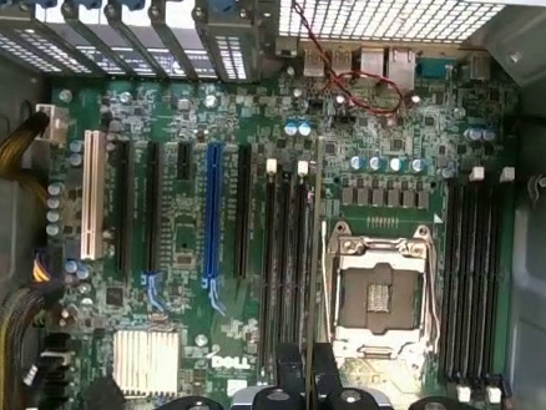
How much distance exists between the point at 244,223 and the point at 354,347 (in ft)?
0.371

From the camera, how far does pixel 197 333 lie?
1.105ft

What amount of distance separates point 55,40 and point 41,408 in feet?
0.748

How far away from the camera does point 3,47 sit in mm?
270

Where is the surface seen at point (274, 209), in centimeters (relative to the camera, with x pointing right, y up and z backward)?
(0.1, -0.4, -33.3)

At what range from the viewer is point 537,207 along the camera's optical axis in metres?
0.317

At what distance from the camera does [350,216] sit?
0.337m

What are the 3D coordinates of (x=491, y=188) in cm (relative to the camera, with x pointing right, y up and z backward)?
(14.8, 1.1, -33.4)

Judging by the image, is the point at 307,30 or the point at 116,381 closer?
the point at 307,30

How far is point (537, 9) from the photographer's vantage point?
0.225m

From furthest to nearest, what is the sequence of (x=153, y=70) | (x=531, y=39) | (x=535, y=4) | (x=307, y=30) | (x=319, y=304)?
(x=319, y=304), (x=153, y=70), (x=307, y=30), (x=531, y=39), (x=535, y=4)

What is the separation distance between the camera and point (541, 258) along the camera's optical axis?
308 mm

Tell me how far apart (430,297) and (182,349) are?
17.4cm

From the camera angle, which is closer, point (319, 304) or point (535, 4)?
point (535, 4)

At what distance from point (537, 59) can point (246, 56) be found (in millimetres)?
152

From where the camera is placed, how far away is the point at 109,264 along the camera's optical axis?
0.336 meters

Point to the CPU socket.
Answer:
(378, 294)

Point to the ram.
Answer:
(314, 269)

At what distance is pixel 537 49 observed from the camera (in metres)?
0.247
